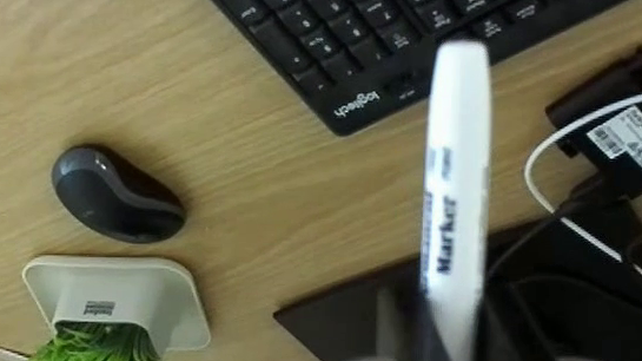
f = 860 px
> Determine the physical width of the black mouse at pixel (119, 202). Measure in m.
It's about 0.052 m across.
